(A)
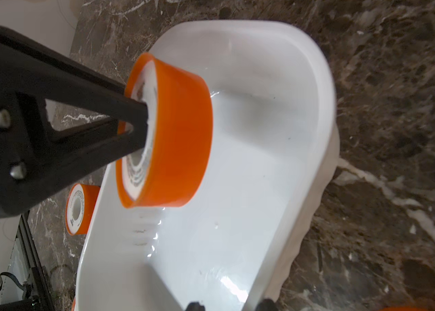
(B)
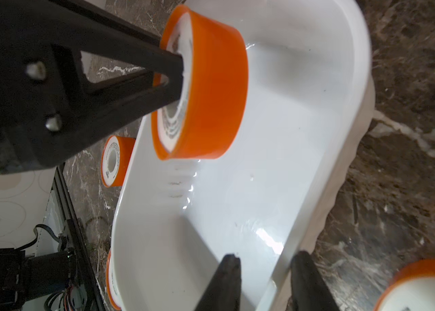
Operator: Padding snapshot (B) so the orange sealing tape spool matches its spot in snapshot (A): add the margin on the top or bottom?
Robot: Top
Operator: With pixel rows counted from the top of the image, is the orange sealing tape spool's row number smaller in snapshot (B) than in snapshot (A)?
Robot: Yes
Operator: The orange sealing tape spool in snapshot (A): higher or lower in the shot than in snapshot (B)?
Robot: Lower
